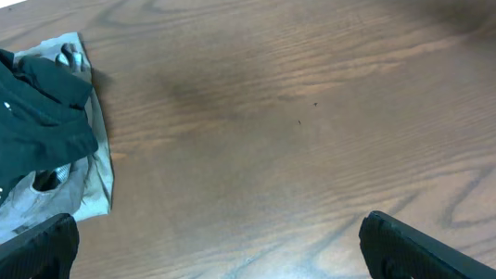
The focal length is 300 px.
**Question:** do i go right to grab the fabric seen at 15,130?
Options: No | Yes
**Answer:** No

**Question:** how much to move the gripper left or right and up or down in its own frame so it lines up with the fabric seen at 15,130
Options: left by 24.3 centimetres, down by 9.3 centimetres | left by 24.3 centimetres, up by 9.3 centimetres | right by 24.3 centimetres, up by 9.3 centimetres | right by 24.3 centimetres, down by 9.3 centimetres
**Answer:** left by 24.3 centimetres, down by 9.3 centimetres

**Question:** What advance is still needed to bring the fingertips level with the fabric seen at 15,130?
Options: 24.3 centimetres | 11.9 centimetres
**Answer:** 24.3 centimetres

